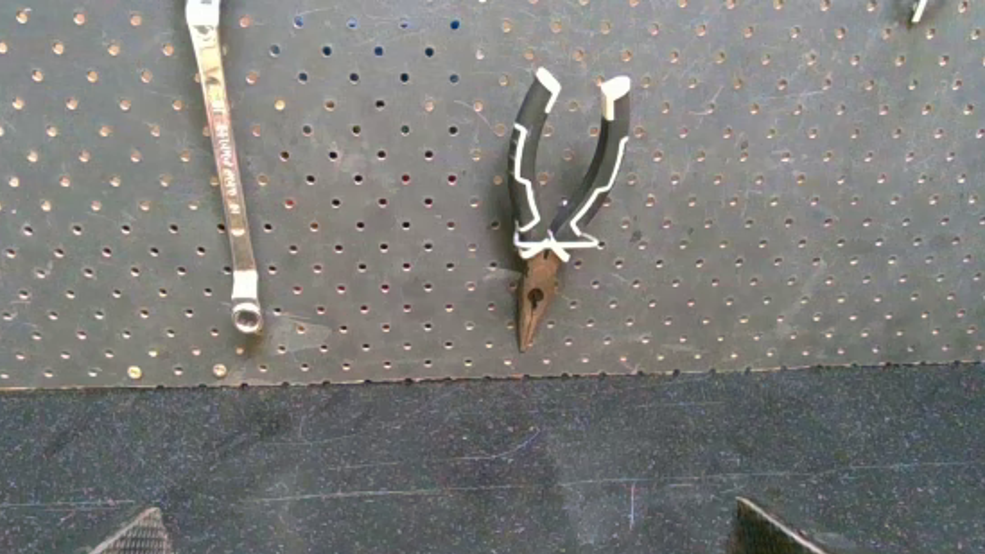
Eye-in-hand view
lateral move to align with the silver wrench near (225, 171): left: 4.9 inches
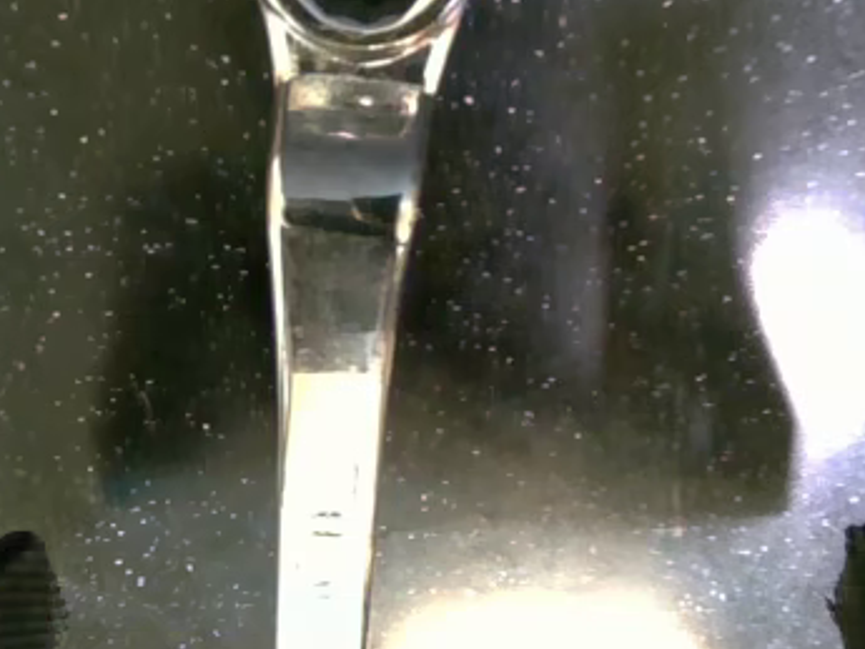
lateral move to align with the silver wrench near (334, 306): left: 0.4 inches
